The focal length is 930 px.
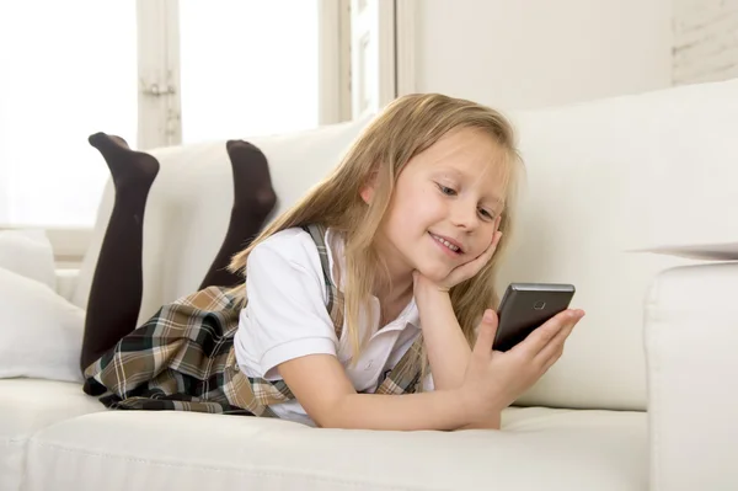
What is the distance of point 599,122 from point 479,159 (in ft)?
0.92

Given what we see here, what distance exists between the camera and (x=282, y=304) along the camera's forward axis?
51.9 inches

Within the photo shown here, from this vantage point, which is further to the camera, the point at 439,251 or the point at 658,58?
the point at 658,58

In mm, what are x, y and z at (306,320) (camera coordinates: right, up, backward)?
(-86, -104, -1289)

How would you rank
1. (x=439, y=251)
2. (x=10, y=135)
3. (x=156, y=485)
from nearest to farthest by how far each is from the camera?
(x=156, y=485) < (x=439, y=251) < (x=10, y=135)

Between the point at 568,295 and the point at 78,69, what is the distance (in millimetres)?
3033

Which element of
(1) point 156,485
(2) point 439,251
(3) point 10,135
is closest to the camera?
(1) point 156,485

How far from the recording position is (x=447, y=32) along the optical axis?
12.2 feet

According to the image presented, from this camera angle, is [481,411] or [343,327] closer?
[481,411]

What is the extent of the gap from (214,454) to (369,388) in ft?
1.41

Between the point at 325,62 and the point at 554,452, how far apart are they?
3479 millimetres

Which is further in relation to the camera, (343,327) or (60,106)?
(60,106)

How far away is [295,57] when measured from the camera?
4.18 m

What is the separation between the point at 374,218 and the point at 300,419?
1.09 feet

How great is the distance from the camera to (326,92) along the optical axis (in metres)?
4.23

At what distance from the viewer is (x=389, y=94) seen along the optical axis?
3574 millimetres

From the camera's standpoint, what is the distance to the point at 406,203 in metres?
1.38

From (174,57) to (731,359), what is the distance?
3.37m

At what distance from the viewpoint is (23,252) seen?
2061mm

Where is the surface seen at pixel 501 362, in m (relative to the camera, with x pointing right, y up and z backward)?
(0.15, -0.13, -1.07)

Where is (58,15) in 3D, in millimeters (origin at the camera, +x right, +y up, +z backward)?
(-1195, 885, -3590)

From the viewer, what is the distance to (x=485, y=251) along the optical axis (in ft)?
4.56

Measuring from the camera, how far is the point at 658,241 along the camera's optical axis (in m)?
1.38
